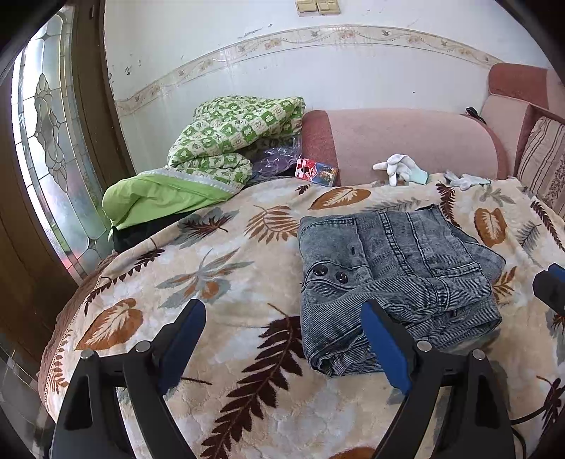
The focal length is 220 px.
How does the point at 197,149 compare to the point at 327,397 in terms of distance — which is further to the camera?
the point at 197,149

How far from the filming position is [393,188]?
504mm

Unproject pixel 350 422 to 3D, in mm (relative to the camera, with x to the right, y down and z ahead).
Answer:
(59, 156, 133)

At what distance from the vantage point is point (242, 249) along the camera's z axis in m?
0.379

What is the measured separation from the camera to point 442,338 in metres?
0.156

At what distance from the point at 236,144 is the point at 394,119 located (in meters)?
0.489

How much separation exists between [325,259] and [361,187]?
399 mm

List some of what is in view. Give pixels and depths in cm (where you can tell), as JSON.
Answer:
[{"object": "glass door", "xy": [49, 158]}, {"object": "green checked quilt", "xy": [225, 141], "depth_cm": 53.2}, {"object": "small colourful packet", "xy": [316, 171], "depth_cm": 58.7}, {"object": "striped cushion", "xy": [543, 158]}, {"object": "lime pillow", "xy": [159, 197], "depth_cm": 47.5}, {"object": "leaf-patterned blanket", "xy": [219, 279], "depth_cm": 32.3}]

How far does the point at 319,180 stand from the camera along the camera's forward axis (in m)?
0.591

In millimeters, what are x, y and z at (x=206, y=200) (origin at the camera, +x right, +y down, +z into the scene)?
(-188, -105, 514)

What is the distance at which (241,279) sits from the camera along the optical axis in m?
0.316

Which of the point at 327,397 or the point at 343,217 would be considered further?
the point at 343,217

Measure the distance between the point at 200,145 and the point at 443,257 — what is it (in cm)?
57.8

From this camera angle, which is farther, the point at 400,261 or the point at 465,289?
the point at 400,261

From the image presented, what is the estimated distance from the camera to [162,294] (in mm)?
318

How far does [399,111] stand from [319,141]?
0.317 metres

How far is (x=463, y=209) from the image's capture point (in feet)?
1.162

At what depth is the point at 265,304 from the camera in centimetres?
27.0
